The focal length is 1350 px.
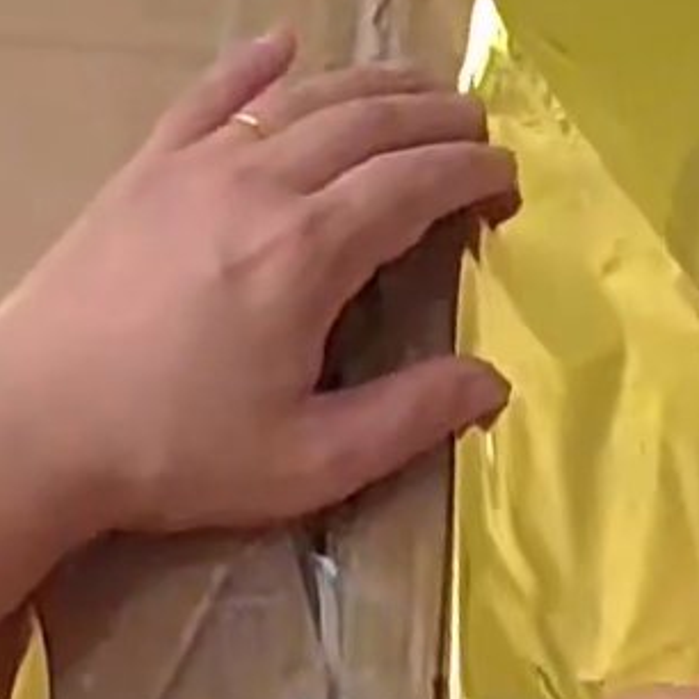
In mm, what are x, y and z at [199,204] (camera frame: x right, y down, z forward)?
(-34, -33, 304)

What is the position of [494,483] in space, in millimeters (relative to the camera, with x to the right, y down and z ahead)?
(35, 33, 331)

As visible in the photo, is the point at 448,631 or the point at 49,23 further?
the point at 49,23

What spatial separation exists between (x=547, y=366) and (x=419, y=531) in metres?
0.053

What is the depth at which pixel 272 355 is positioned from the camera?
0.973 ft

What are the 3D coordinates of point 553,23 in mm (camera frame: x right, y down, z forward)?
(58, -92, 378)

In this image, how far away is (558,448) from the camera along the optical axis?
0.334 metres

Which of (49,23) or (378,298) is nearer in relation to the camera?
(378,298)

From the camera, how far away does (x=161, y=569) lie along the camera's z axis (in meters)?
0.325

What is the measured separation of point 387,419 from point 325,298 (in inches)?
1.36

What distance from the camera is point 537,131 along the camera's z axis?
36.6 cm

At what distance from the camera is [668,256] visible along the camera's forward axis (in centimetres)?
35.0

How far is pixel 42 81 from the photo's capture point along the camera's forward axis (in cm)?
37.7

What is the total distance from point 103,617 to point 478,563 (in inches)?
3.53

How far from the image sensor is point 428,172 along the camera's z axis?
0.315 metres

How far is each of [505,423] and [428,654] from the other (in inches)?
2.35

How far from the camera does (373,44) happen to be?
1.253ft

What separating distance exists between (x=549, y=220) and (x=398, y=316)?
4.9cm

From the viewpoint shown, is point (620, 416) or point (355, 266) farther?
point (620, 416)

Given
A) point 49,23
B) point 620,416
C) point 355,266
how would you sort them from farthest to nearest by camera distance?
point 49,23, point 620,416, point 355,266

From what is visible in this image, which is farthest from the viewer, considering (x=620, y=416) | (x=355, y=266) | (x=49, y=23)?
(x=49, y=23)

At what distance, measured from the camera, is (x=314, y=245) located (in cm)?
29.7

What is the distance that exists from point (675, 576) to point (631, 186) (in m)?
0.105
